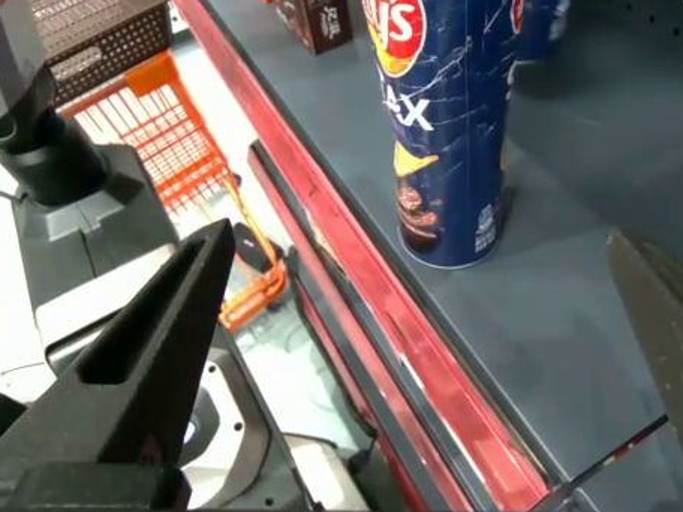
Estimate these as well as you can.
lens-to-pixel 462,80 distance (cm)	18.8
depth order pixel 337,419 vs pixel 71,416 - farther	pixel 337,419
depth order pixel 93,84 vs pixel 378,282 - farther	pixel 93,84
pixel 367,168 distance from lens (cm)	36.8
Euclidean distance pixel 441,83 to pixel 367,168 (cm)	18.1
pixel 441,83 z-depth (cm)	18.7
